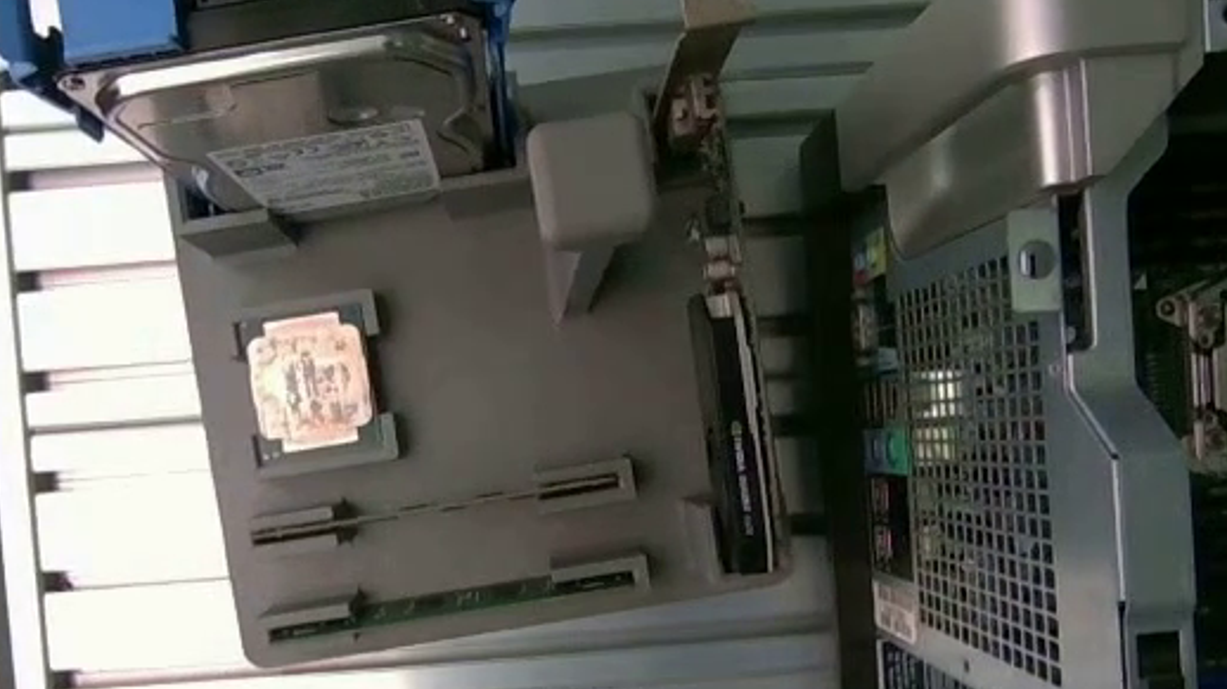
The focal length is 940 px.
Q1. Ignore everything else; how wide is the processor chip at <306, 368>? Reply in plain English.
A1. About 4.4 cm across.

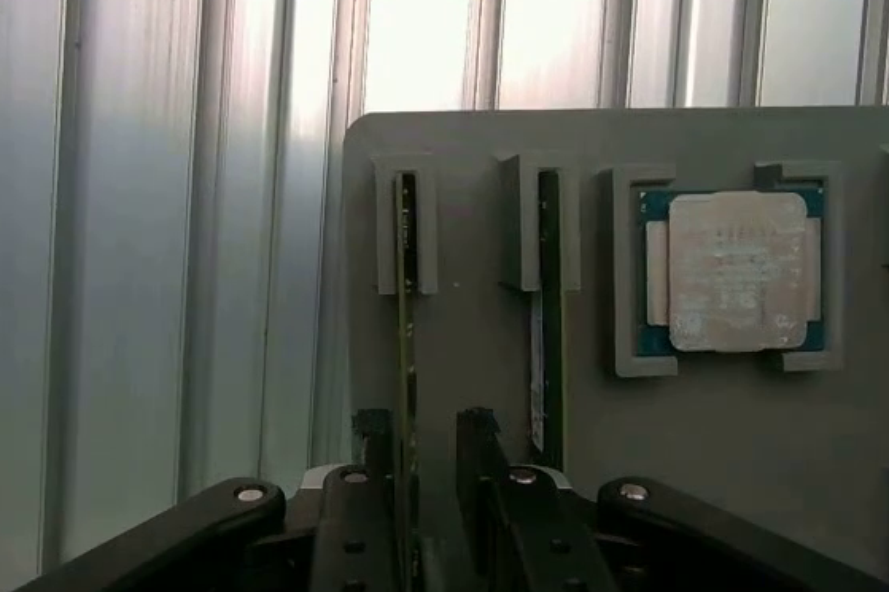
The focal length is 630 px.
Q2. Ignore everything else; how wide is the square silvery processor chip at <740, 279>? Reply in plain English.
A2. About 4.0 cm across.

